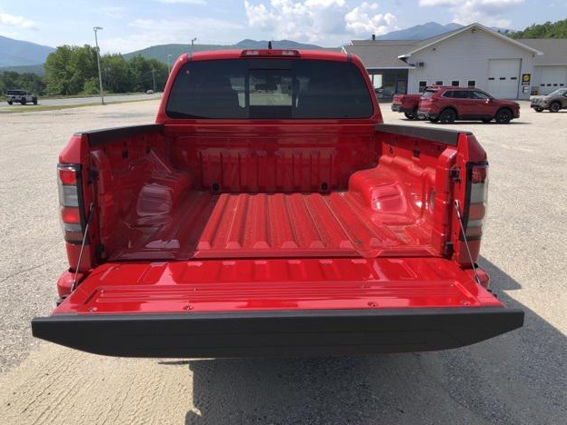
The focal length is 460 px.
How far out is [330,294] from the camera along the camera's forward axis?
94.8 inches

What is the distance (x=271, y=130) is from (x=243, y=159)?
0.39m

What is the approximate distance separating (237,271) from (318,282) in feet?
1.66

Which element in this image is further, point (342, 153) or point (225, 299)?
point (342, 153)

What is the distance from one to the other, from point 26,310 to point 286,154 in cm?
277

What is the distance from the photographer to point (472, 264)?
2704 mm

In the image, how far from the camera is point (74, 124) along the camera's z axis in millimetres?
24943

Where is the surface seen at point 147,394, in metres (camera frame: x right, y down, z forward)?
(-0.87, 1.17, 2.94)

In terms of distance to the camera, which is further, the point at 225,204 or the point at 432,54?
the point at 432,54

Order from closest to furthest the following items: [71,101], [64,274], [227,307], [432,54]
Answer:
[227,307] < [64,274] < [432,54] < [71,101]

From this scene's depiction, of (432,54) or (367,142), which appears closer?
(367,142)

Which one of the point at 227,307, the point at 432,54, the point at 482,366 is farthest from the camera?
the point at 432,54

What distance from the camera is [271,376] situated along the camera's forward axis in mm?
3148

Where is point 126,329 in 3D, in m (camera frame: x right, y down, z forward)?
(-0.72, 0.54, 2.09)

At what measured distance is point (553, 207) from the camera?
7.61m

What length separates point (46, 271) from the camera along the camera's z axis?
4.91 m

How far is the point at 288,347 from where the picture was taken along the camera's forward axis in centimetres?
218

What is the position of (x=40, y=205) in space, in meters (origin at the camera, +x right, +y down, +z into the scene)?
(-4.19, -0.12, 7.88)

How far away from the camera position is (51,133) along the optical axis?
68.1ft

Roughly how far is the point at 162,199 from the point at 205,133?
105cm

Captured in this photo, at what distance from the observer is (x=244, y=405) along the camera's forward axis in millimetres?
2832

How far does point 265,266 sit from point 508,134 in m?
18.4

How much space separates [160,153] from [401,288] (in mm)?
2725
